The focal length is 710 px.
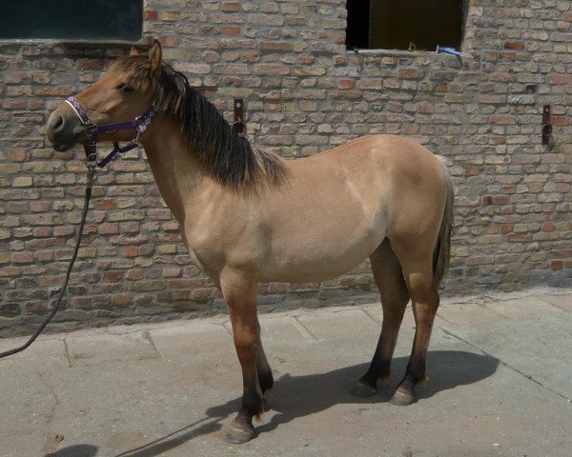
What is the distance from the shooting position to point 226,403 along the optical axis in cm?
423

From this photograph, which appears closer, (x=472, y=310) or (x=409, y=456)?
(x=409, y=456)

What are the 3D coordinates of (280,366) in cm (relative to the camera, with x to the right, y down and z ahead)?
(-4, 93, 480)

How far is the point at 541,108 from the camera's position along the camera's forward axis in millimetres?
6254

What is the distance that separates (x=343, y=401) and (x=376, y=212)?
46.2 inches

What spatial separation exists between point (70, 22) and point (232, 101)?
1.31 metres

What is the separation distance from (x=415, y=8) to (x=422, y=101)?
95 cm

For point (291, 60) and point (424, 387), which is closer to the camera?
point (424, 387)

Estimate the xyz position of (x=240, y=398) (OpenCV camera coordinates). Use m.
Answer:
(-0.27, 1.03, 4.28)

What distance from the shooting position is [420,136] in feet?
19.6

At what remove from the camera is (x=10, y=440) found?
374cm

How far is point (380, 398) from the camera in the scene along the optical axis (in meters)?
4.32

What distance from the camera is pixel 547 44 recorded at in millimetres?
6176

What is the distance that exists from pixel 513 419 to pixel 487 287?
246 centimetres

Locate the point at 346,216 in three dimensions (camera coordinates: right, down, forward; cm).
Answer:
(34, -7, 393)

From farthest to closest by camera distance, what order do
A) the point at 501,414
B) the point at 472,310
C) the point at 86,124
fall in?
the point at 472,310, the point at 501,414, the point at 86,124

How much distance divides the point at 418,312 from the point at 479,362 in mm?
889

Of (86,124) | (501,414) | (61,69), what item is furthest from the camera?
(61,69)

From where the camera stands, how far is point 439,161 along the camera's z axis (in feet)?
14.1

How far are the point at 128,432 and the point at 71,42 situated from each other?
2787 millimetres

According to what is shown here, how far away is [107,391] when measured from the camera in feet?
14.3

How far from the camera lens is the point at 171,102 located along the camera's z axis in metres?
3.57

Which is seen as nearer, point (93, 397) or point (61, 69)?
point (93, 397)
